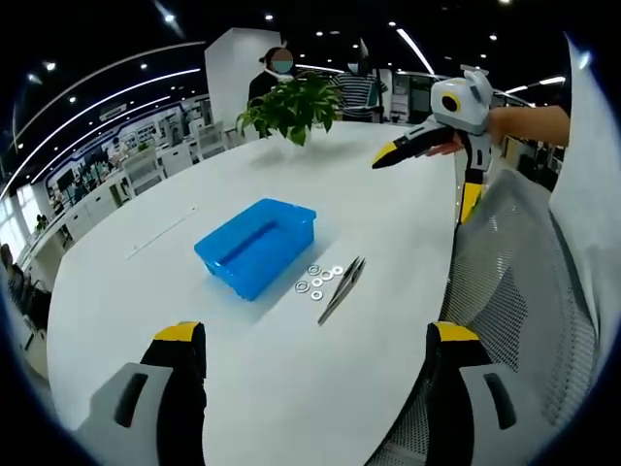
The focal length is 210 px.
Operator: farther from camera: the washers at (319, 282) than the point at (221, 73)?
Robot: No
